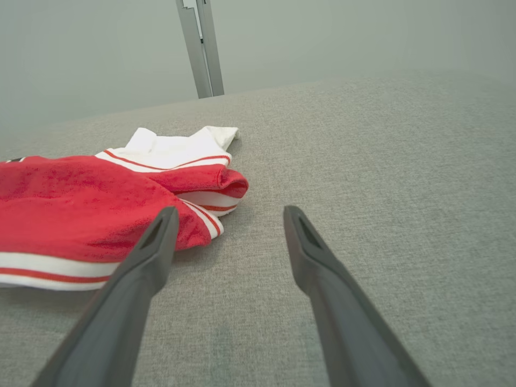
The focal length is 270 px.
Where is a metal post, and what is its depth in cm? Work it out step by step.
Location: (197, 49)
Endpoints: (186, 49), (217, 44)
Size in pixels = √((217 - 186)² + (49 - 44)²) = 31 px
Real size ≈ 7.3 cm
Depth = focal length × real size / size in pixels = 270 × 7.3 / 31 = 63.6 cm
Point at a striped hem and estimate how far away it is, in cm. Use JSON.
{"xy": [31, 266], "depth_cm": 14.9}
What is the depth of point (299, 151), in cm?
25.8
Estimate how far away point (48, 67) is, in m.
0.657
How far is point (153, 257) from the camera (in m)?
0.083
